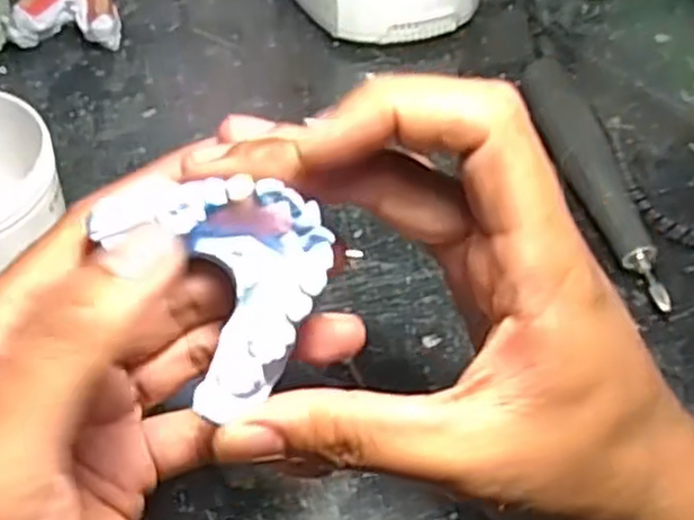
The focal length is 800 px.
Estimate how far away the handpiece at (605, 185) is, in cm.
41.1
